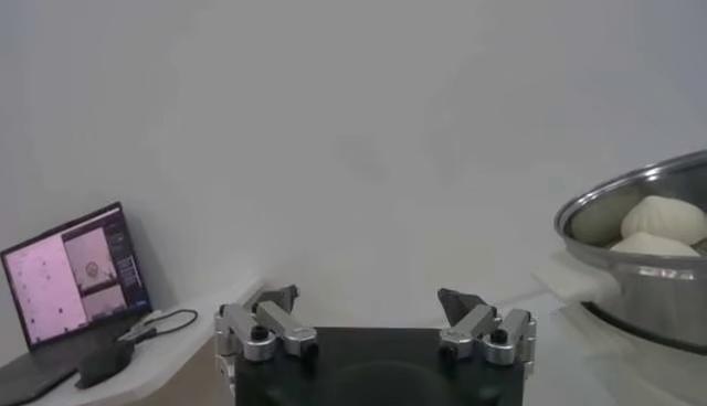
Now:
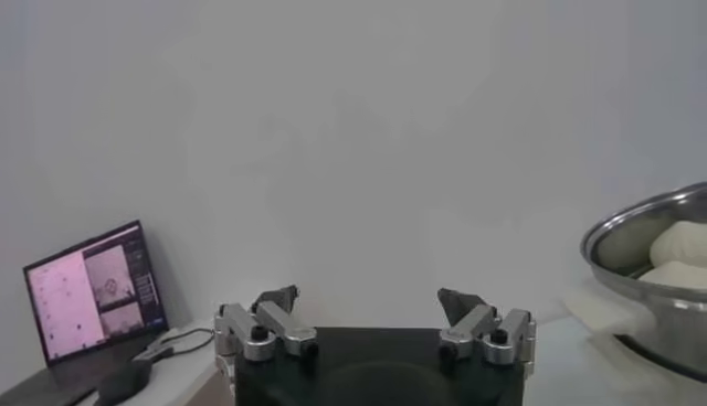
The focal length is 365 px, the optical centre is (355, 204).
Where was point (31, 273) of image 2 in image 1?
[8, 257]
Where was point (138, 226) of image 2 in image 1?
[119, 208]
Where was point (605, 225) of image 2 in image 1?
[579, 201]
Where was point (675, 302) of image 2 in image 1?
[640, 270]
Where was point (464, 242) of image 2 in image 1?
[446, 221]
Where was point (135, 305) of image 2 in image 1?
[117, 287]
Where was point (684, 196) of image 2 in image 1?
[654, 172]
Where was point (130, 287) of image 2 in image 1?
[112, 270]
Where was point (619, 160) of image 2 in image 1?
[597, 139]
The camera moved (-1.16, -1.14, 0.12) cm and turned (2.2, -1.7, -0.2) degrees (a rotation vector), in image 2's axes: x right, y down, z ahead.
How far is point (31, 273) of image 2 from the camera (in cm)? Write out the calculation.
Match in image 1: (8, 257)
Lens distortion: small
Without the rotation = (8, 257) rotated by (-2.2, 1.7, 0.2) degrees = (26, 269)
Shift in x = 26 - 31 = -5 px, too small to triangulate
Depth ~ 89.1 cm
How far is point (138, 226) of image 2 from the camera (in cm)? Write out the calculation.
Match in image 1: (119, 208)
Lens distortion: small
Without the rotation = (119, 208) rotated by (-2.2, 1.7, 0.2) degrees = (134, 221)
Shift in y = 221 - 226 = -5 px, too small to triangulate
Depth ~ 80.7 cm
